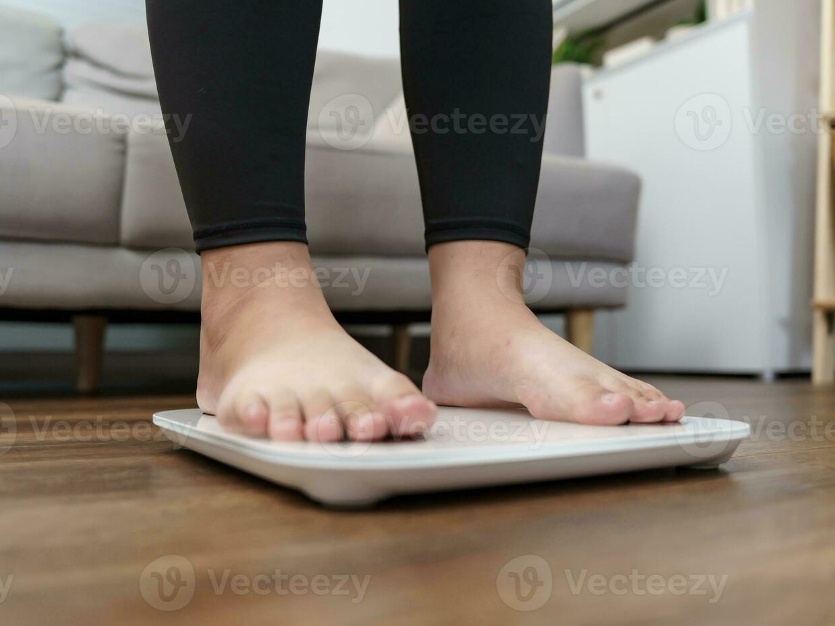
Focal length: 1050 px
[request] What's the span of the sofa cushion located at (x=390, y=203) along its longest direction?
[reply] Roughly 74.7 cm
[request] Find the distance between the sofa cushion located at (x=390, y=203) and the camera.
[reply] Roughly 155.6 cm
